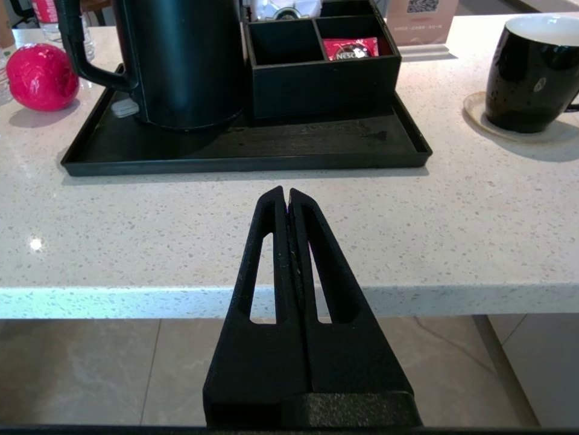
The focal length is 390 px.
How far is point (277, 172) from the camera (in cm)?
38.6
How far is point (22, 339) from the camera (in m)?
1.20
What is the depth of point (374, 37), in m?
0.47
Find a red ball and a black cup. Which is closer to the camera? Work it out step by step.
Red ball: pixel (44, 83), depth ≈ 44.4 cm
Black cup: pixel (553, 47), depth ≈ 34.8 cm
Compare the depths: 34.8 < 44.4
Closer: black cup
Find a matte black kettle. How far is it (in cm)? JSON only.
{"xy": [181, 79], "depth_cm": 39.9}
